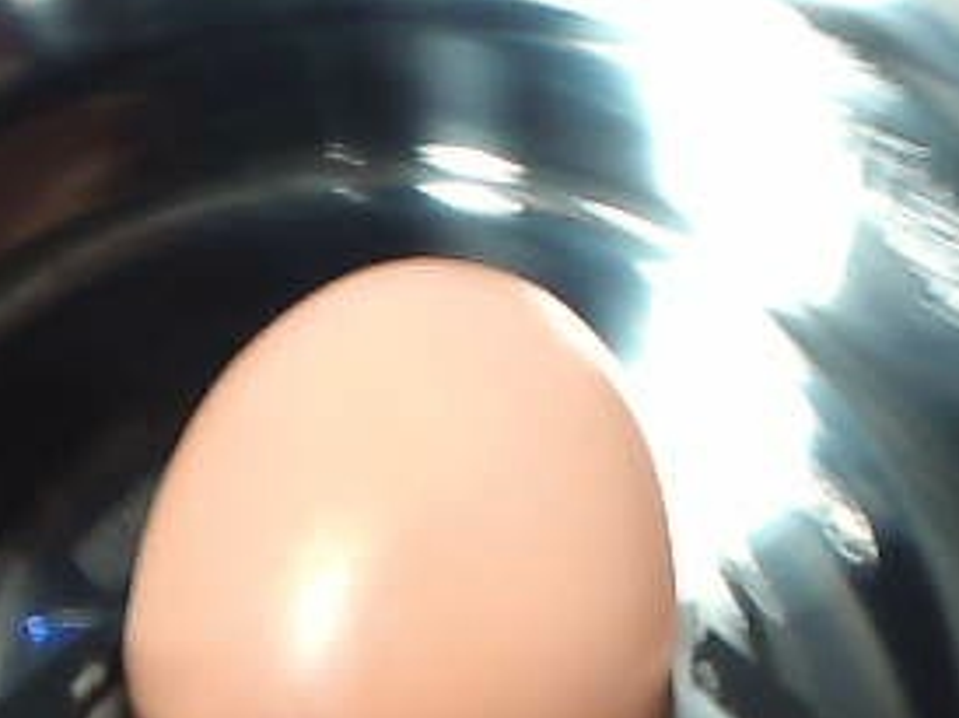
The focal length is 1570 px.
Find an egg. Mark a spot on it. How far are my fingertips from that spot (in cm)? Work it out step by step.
Where the fingertips would meet: at (397, 660), depth ≈ 13.4 cm
Egg: at (397, 639), depth ≈ 10.2 cm
Ahead = object depth − fingertip depth = 10.2 − 13.4 = -3.2 cm
Right of the fingertips ≈ 0.0 cm
Down from the fingertips ≈ -0.8 cm
Total distance = √(ahead² + right² + down²) = √((-3.2)² + 0.0² + (-0.8)²) = 3.3 cm
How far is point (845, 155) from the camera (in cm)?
18.9
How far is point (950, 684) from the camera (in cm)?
20.2
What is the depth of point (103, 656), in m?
0.120
